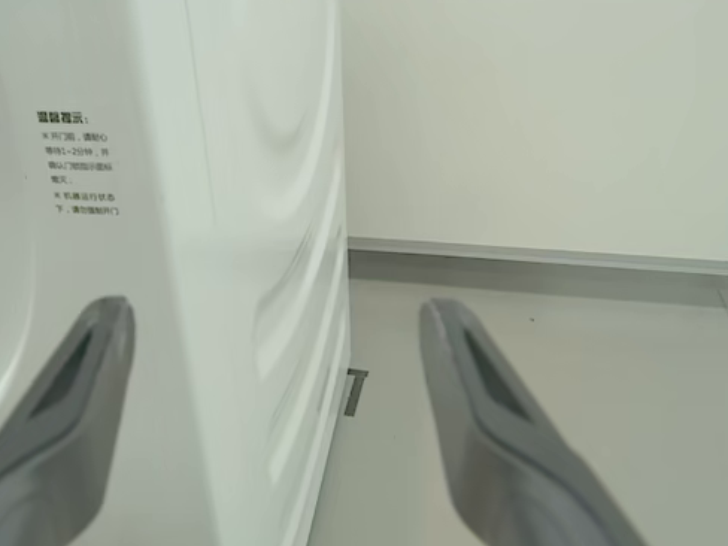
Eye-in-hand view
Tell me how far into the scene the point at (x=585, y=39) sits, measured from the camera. Its depth is about 33.1 in.
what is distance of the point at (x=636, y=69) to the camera Depth: 33.5 in.
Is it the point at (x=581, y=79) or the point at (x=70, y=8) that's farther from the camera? It would be the point at (x=581, y=79).
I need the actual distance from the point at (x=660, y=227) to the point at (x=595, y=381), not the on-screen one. Around 8.0 in, point to point.
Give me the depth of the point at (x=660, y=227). Depth: 36.8 in.
